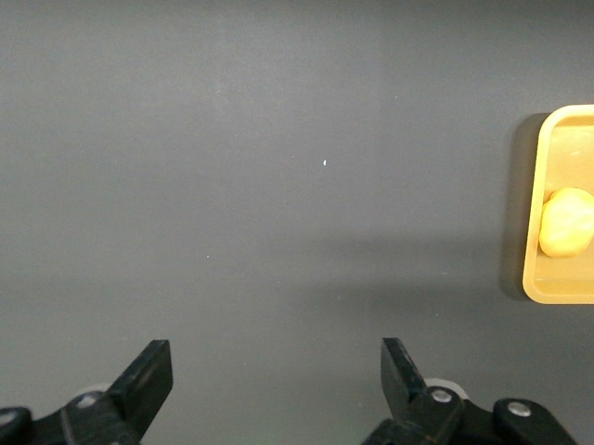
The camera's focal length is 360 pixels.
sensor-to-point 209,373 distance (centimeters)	57.5
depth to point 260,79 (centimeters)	47.8
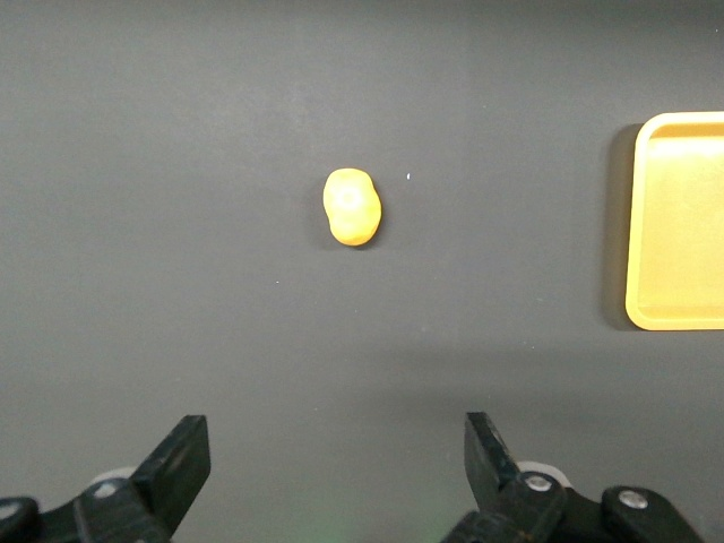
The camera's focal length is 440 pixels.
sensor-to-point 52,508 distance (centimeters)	64.0
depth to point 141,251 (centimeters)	58.4
